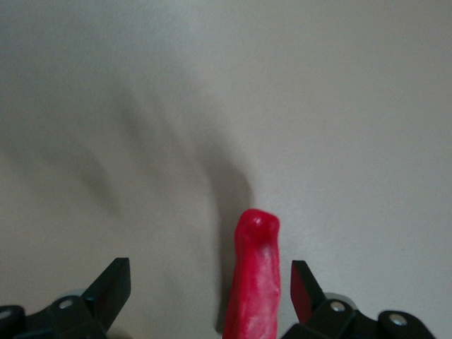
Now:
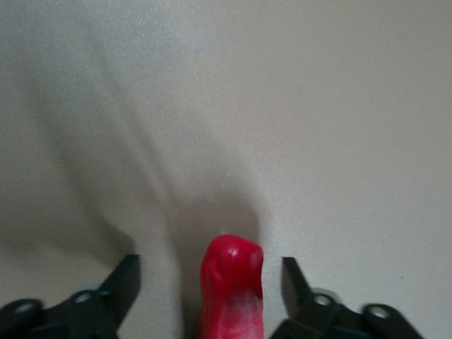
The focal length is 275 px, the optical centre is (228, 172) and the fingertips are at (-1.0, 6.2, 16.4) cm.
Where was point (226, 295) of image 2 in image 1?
[252, 250]
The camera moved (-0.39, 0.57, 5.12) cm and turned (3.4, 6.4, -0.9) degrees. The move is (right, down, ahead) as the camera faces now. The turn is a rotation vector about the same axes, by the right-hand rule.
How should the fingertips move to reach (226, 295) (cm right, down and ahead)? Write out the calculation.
In image 1: (252, 250)
Lens distortion: small
With the camera's turn undone = (252, 250) rotated by (-3.4, -6.4, 0.9) degrees = (220, 268)
Shift in y = 268 - 295 = -27 px
Pixels from centre = 268 - 172 = 96 px
Depth = (focal length * move down - pixels from centre * move ahead) / shift = (275 * 0.57 - 96 * 5.12) / (-27) = (156.75 - 491.52) / (-27) = -334.77 / (-27) = 12.4 cm
Right of the camera = (x - centre x) * depth / focal length = (226 - 228) * 12.4 / 275 = -0.1 cm
Down from the camera = (y - centre y) * depth / focal length = (295 - 172) * 12.4 / 275 = 5.5 cm
From the fingertips = (right, down, depth) - fingertips = (-0.1, 5.5, 12.4) - (-1.0, 6.2, 16.4) = (0.9, -0.7, -4.0) cm
Between the fingers? maybe
